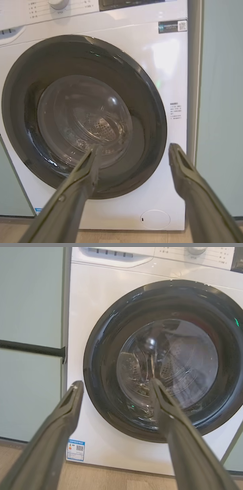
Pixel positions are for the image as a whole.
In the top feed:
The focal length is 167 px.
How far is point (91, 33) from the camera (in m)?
0.417
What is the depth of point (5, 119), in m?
0.485
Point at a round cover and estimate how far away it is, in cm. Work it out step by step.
Location: (155, 219)
Endpoints: (141, 219), (170, 219)
Apparent size = 170 - 141 = 29 px
Actual size ≈ 10.9 cm
Depth = focal length · actual size / apparent size = 167 · 10.9 / 29 = 62.8 cm
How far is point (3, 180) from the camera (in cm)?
63.0
